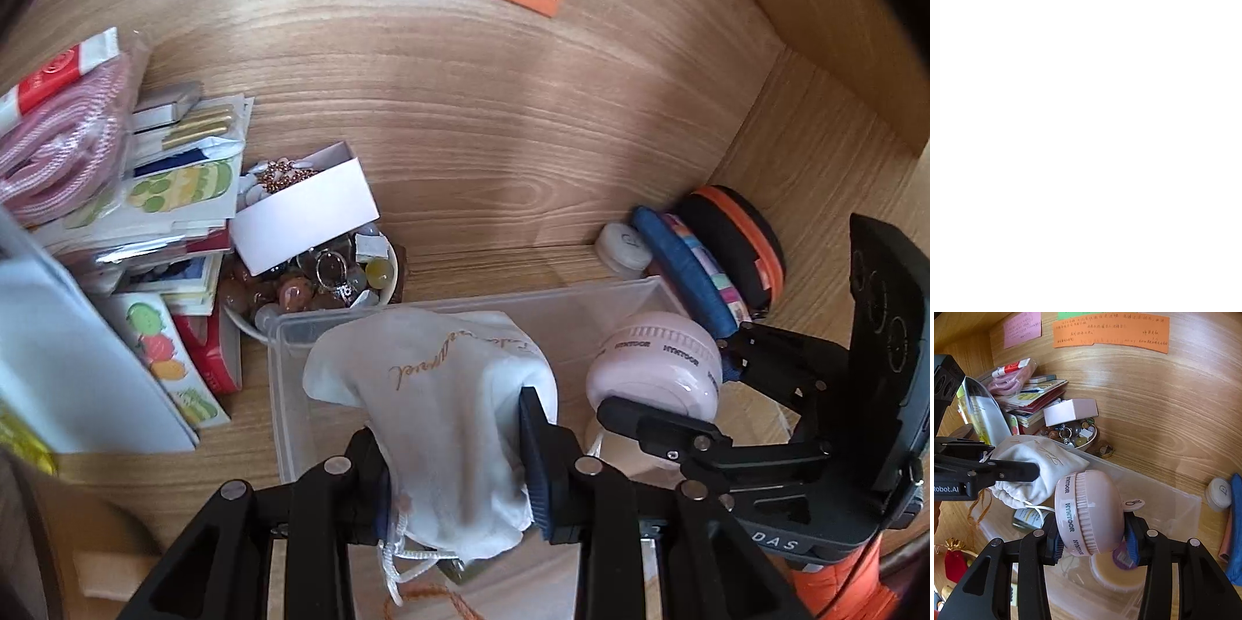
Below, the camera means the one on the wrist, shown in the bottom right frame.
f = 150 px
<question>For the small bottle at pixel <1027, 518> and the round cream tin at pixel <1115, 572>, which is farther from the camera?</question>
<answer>the small bottle</answer>
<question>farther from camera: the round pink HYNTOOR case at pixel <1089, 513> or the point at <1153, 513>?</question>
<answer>the point at <1153, 513></answer>
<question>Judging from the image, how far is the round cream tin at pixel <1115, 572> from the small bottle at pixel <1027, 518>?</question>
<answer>0.119 meters</answer>
